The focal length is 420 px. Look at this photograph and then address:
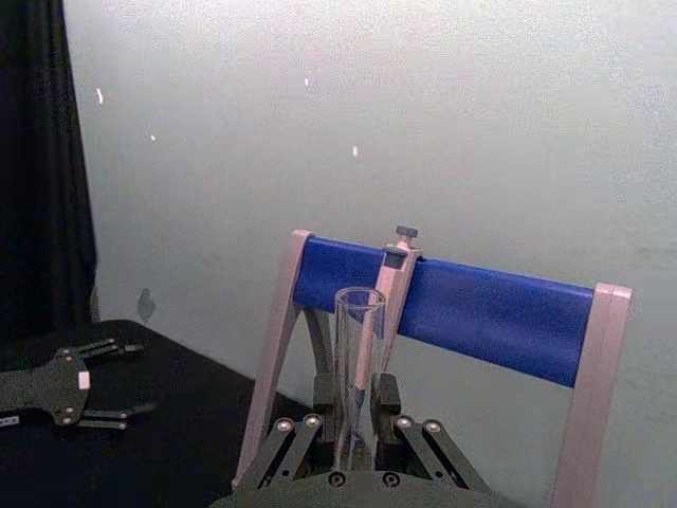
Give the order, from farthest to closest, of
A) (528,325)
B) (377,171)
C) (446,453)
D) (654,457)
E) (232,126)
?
(232,126) → (377,171) → (654,457) → (528,325) → (446,453)

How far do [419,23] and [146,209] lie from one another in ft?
1.968

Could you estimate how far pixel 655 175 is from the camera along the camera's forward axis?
33.9 cm

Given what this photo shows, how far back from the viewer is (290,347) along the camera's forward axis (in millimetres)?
621

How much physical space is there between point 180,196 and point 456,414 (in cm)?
56.1

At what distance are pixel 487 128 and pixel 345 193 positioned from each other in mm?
185

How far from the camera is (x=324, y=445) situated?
132mm

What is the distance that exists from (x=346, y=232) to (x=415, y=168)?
12.2 cm

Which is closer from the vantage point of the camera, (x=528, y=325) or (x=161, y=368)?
(x=528, y=325)

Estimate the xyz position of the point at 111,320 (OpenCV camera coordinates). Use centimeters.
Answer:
(-47.4, 13.9, 87.4)

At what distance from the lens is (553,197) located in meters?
0.386

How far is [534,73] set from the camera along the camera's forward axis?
0.379 m

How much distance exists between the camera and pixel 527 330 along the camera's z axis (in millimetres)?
300

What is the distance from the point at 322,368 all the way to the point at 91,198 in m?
0.714

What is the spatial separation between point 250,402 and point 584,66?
0.570 meters

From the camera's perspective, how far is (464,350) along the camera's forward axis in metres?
0.324

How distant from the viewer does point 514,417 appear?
43.7 cm

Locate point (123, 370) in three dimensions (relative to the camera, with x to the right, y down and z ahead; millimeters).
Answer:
(-348, 191, 677)

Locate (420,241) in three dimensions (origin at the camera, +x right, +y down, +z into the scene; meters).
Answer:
(0.096, -0.014, 0.474)

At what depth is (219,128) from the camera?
0.644m

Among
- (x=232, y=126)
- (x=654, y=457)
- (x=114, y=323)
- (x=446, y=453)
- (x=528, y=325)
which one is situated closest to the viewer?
(x=446, y=453)

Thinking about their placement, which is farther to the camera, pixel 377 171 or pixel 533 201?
pixel 377 171

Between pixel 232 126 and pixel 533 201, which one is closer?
pixel 533 201
